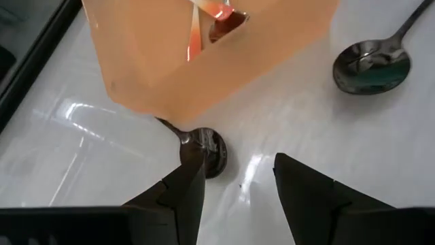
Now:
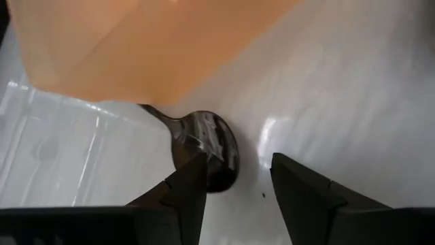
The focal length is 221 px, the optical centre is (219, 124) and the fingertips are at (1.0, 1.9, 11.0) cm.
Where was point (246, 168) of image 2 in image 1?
[229, 167]
